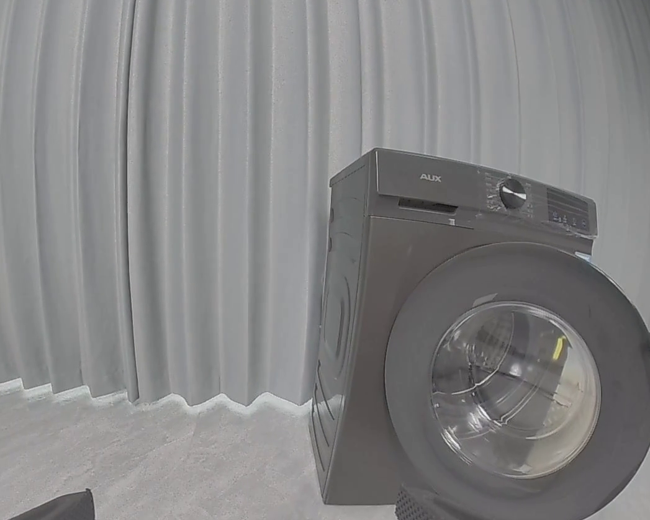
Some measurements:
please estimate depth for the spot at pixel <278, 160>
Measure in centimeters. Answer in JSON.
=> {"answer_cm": 106.7}
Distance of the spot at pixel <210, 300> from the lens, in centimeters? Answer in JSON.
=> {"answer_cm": 107.6}
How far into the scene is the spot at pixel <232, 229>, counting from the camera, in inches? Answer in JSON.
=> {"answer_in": 41.4}
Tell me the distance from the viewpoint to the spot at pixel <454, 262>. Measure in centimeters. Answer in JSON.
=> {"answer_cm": 64.9}
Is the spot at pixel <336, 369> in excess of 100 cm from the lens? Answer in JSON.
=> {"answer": false}
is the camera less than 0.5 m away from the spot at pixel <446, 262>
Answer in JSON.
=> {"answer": false}
